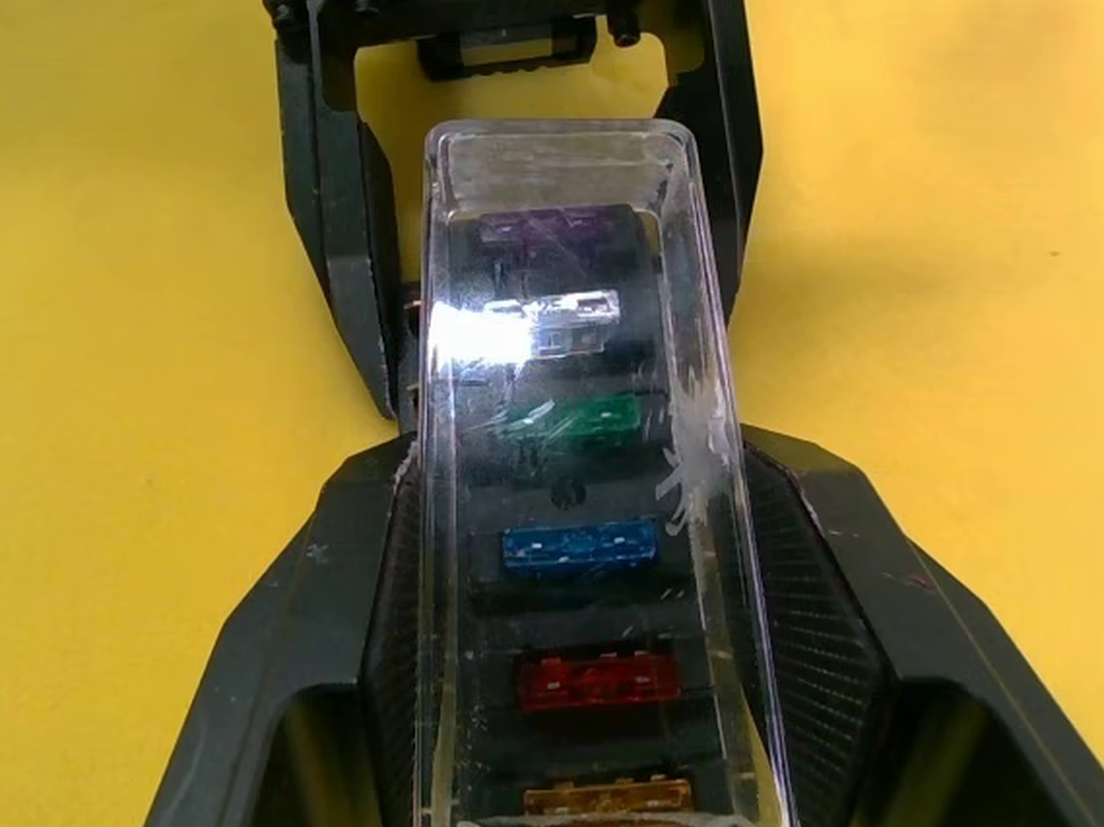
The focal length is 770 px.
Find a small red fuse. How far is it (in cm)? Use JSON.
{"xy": [612, 678], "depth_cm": 8.2}
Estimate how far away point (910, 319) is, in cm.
14.5
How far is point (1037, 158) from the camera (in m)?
0.161
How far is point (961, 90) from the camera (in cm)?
16.8
